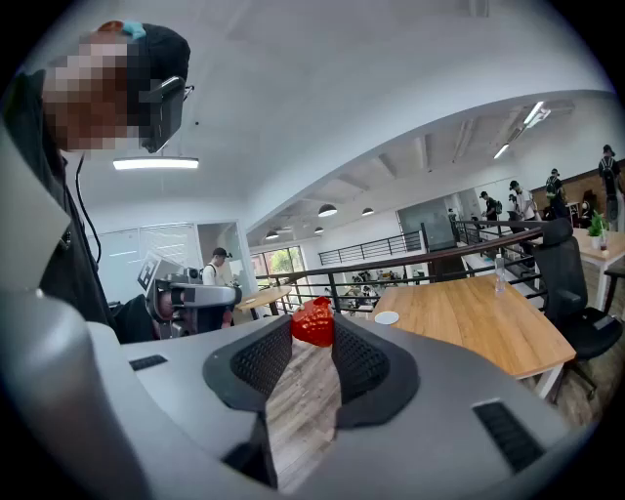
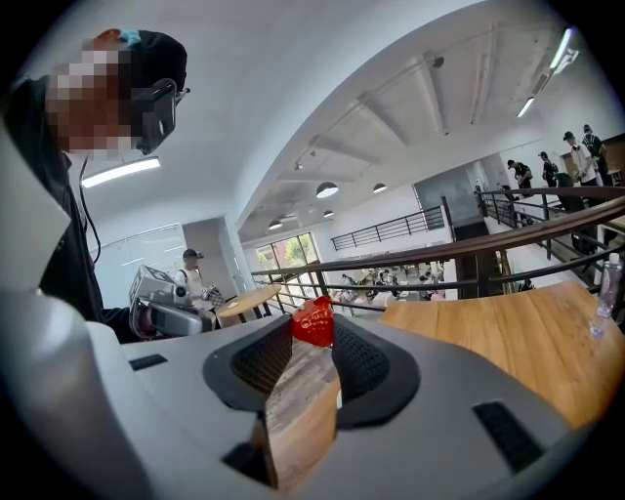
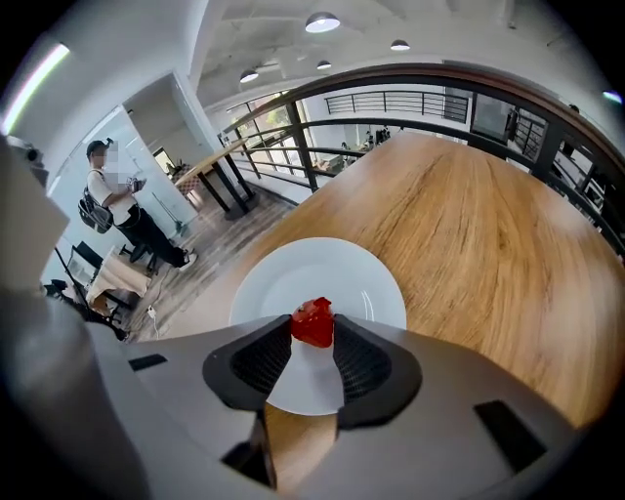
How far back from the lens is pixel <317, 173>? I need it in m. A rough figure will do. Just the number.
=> 1.1
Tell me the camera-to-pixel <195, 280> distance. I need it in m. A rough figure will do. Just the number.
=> 1.3
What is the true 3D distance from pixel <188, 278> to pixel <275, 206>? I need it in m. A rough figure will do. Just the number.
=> 1.3
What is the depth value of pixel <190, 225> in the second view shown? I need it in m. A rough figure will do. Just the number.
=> 2.0
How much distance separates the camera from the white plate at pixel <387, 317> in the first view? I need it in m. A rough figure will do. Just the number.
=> 0.7
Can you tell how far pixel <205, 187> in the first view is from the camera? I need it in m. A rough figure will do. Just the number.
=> 2.1
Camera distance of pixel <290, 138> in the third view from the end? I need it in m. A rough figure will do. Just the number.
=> 1.6
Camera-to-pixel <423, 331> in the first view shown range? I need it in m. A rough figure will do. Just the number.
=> 0.5
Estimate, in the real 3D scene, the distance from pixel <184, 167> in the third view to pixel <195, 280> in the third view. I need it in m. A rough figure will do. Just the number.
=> 2.6
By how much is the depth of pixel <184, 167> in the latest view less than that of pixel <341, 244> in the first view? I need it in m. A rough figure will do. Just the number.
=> 4.2
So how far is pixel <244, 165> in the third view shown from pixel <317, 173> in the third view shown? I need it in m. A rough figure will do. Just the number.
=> 1.9
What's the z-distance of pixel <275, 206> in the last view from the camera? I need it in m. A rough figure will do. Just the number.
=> 1.6
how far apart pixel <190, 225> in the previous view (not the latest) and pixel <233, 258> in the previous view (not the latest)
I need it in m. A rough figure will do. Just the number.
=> 0.9
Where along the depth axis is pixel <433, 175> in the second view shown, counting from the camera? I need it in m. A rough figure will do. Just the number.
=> 3.2
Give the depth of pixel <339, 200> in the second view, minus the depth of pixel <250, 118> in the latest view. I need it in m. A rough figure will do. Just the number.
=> 4.5
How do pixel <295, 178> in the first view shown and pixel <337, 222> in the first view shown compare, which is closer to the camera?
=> pixel <295, 178> in the first view shown
